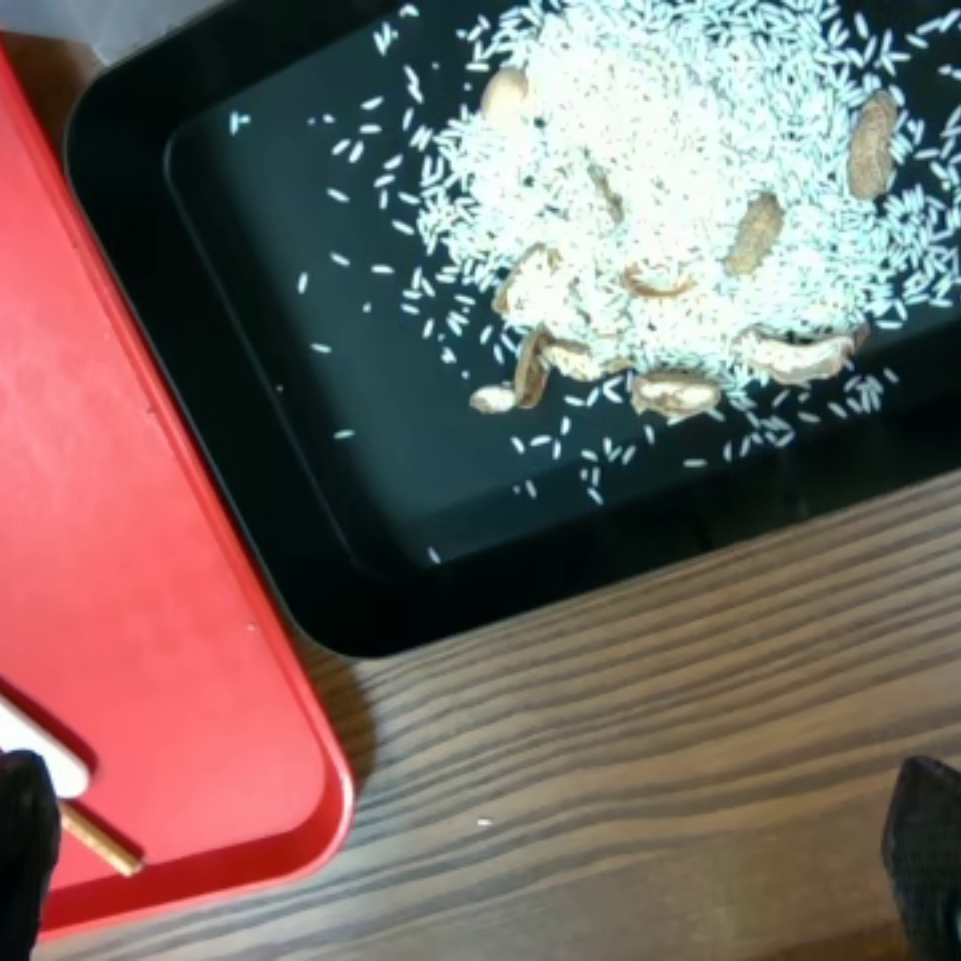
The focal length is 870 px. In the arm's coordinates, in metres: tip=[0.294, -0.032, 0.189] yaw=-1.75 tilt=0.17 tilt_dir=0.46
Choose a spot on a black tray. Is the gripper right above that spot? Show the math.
Black tray: at (409, 548)
Spot straight below the gripper: (534, 411)
Gap right in the image ~ -0.043 m
Gap up in the image ~ -0.050 m
Image right, in the arm's axes = (cos(yaw), sin(yaw)) = (cos(-1.75), sin(-1.75)) = (-0.178, -0.984)
Image up, in the arm's axes = (-sin(yaw), cos(yaw)) = (0.984, -0.178)
Move = gap right * image right + gap up * image up = -0.043 * (-0.178, -0.984) + (-0.050) * (0.984, -0.178) = (-0.042, 0.051) m
New position = tip + move = (0.294, -0.032) + (-0.042, 0.051) = (0.252, 0.019) m
Length of the move = sqrt((-0.042)**2 + 0.051**2) = 0.066 m
Lined up (within 0.02 m)? 0.066 >= 0.02, so no
